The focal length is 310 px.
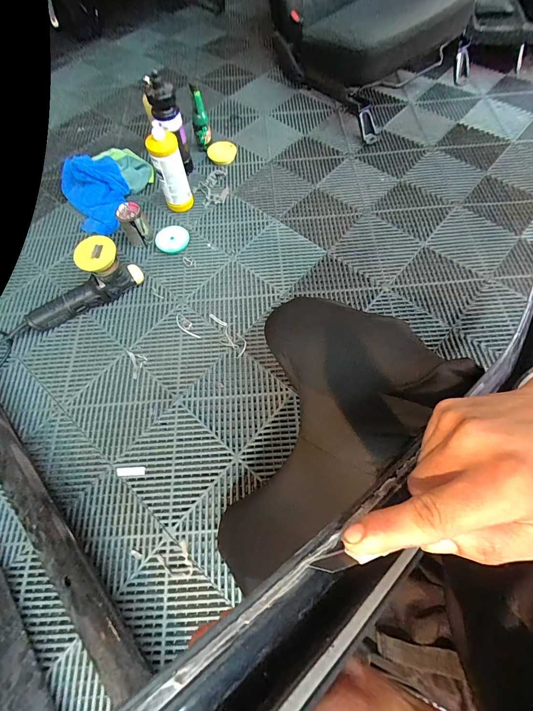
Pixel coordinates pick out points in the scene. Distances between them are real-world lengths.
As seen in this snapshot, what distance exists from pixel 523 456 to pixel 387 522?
0.073 metres

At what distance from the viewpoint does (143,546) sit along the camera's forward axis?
2.048 feet

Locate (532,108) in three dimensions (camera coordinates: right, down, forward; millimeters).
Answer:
(937, -867, 1099)

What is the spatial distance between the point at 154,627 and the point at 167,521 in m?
0.171

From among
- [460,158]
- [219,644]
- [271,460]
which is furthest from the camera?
[460,158]

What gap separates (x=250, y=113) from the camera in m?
1.176

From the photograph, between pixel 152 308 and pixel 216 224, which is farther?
pixel 216 224

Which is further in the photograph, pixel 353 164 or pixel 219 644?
pixel 353 164

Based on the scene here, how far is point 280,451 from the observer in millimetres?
692

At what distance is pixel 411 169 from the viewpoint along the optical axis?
3.289 feet

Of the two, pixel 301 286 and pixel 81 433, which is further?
pixel 301 286

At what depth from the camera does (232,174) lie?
1038 millimetres

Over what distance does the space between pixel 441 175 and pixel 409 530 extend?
3.766 ft

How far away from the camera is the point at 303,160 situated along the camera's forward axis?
3.410ft

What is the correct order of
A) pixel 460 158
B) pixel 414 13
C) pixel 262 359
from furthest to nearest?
1. pixel 460 158
2. pixel 414 13
3. pixel 262 359

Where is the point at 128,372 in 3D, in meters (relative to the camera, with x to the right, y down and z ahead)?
(-0.343, 0.043, 0.777)

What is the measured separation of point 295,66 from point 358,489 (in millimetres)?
1443

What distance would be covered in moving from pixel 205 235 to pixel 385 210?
1.804 ft

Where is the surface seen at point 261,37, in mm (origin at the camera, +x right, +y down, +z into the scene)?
(-19, -1284, 1262)

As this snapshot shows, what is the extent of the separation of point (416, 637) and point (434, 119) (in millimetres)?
1452

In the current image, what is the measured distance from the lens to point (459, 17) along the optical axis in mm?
1037

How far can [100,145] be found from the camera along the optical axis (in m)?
1.143

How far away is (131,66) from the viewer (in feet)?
4.410
